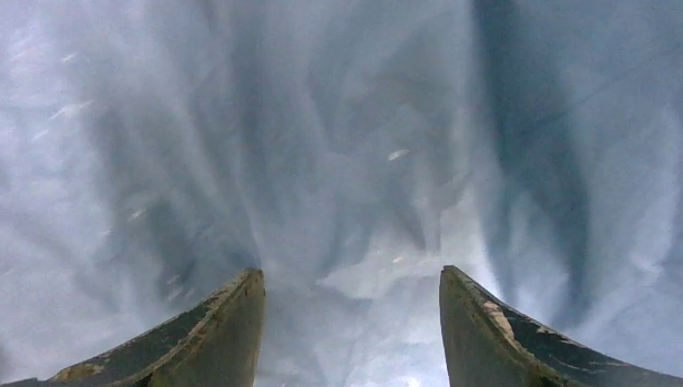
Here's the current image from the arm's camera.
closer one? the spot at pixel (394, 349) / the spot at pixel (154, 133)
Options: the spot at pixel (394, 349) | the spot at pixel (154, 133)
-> the spot at pixel (154, 133)
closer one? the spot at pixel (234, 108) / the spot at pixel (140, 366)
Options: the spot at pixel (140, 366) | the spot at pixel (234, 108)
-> the spot at pixel (140, 366)
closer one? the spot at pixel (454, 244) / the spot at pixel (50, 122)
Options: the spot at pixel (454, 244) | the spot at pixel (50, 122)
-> the spot at pixel (50, 122)
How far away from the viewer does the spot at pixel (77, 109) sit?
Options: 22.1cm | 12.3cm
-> 12.3cm
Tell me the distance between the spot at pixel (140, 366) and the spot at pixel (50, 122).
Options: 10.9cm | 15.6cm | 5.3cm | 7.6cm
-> 7.6cm
